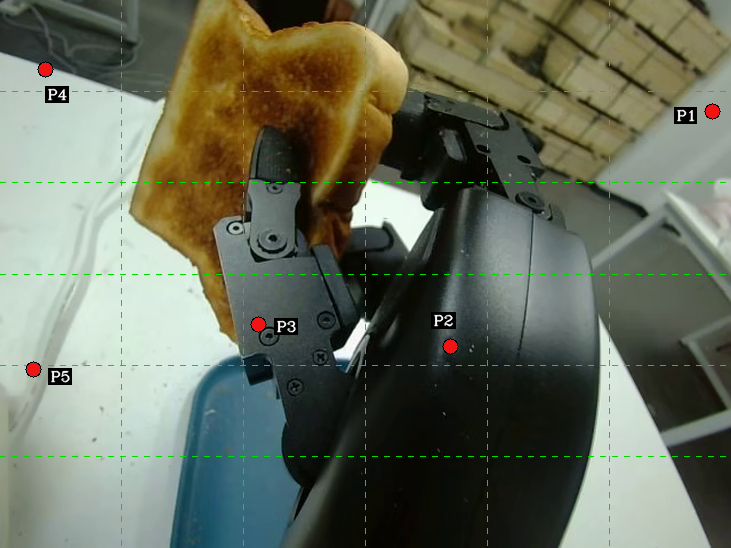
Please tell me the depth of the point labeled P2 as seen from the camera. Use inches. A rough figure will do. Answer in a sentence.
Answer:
Its depth is about 2 in.
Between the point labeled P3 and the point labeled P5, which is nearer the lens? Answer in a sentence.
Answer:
The closer one is the point labeled P3.
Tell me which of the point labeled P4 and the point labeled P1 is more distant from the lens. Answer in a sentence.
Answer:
It's the point labeled P1.
